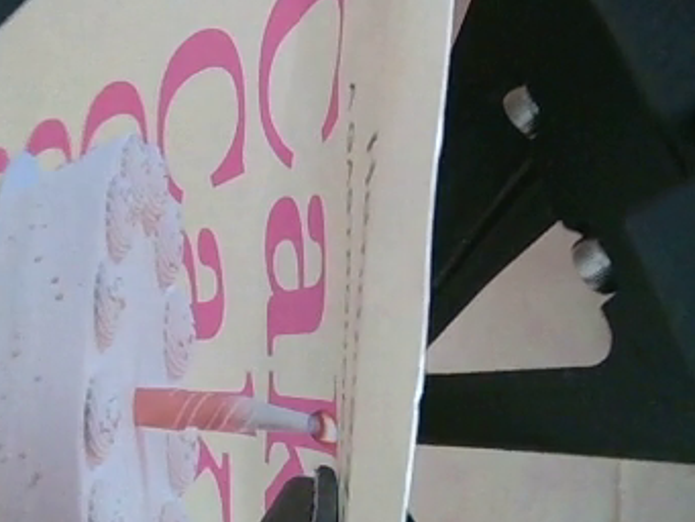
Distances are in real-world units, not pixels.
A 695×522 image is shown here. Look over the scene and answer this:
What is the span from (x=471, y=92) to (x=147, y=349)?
0.296ft

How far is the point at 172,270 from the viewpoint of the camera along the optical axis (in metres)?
0.156

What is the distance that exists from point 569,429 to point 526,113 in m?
0.038

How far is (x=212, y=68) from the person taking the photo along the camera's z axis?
0.472 feet

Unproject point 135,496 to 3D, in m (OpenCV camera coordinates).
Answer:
(-0.043, 0.047, 0.161)

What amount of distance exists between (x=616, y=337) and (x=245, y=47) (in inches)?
3.28

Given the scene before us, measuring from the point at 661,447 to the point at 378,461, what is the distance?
28 millimetres

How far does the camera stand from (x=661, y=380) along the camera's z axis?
3.06 inches

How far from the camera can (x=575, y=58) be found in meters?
0.089

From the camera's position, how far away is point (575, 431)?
0.088m

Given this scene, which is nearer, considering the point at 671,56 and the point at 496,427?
the point at 671,56

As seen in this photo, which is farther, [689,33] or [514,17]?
[514,17]

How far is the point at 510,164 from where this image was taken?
112 mm

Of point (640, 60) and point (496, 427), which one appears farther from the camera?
point (496, 427)

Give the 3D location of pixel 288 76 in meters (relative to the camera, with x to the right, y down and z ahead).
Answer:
(-0.010, -0.030, 0.127)

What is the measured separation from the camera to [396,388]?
0.266 feet

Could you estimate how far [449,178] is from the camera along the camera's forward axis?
110 mm

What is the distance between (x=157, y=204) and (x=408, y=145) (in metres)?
0.086

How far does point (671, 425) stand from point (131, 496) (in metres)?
0.117

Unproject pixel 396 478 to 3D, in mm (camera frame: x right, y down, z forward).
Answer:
(5, 21, 77)

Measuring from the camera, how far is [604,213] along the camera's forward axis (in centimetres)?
8.7
